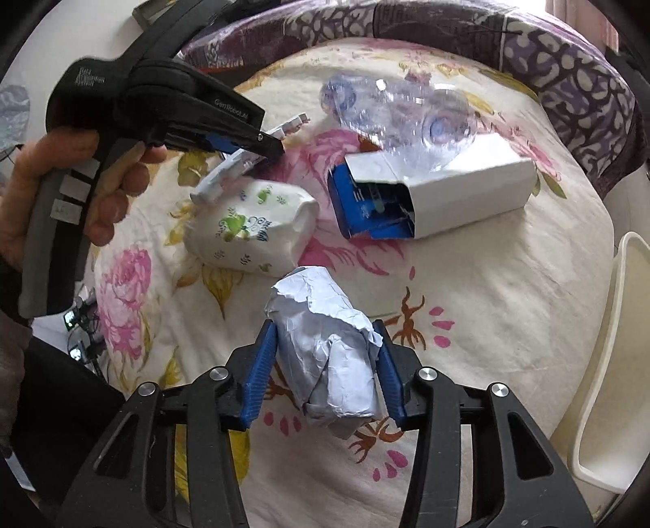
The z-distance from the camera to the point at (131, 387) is 6.8 inches.
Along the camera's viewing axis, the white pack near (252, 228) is 6.1 inches out.
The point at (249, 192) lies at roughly 6.7 inches from the camera.
